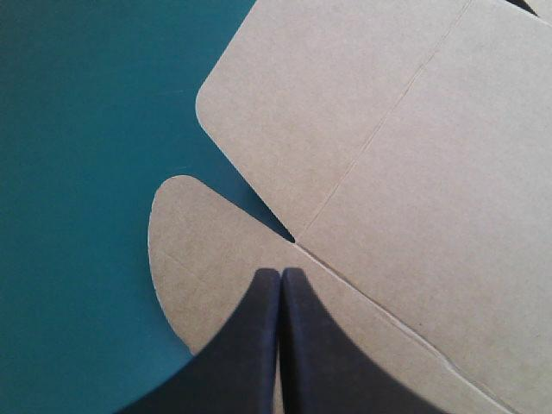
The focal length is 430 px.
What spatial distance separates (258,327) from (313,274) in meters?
0.125

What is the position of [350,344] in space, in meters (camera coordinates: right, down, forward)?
(0.014, 0.030, 0.082)

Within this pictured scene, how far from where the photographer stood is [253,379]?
0.068 metres

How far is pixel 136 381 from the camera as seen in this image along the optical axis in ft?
0.903

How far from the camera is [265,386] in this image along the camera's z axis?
0.066 m

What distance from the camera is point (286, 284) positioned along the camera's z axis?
0.106 metres

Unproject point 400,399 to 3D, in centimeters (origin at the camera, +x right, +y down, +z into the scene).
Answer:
(1.8, 3.1, 6.3)

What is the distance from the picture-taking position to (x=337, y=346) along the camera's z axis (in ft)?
0.263

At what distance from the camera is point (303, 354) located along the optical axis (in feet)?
0.253

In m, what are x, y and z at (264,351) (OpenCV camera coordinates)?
(-0.002, 0.030, 0.078)

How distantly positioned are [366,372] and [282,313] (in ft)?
0.102

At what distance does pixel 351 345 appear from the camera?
8.1 centimetres

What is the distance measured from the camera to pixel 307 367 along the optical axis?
0.072 meters

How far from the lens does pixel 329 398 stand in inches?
2.47
